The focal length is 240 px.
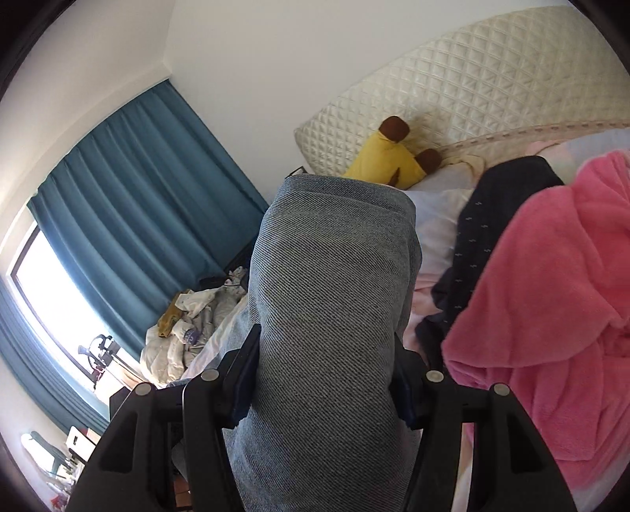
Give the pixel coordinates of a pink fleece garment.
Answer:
(551, 315)

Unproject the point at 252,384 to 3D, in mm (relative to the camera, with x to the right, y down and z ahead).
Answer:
(-28, 49, 87)

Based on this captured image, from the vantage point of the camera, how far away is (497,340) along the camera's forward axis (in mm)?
211

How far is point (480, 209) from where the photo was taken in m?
0.295

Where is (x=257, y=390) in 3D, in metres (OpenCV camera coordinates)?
(-0.026, 0.051, 0.087)

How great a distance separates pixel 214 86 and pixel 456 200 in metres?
1.718

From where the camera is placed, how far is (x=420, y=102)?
59.7 cm

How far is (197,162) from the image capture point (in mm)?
1688

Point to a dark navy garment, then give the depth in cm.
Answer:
(484,236), 28.3 cm

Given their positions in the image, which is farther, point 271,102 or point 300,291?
point 271,102

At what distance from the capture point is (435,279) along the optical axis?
0.445 m

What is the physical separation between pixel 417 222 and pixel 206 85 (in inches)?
69.98

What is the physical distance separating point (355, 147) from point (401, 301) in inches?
37.90

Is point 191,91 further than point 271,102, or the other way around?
point 191,91

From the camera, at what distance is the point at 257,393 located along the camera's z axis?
0.086 metres

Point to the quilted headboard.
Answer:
(472,99)

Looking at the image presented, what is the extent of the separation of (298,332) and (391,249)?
5.7cm

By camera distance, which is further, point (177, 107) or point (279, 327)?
point (177, 107)

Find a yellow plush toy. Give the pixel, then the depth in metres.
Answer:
[388,159], 0.685 metres

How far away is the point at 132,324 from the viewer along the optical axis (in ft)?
4.637

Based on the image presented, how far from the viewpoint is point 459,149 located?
0.615 meters
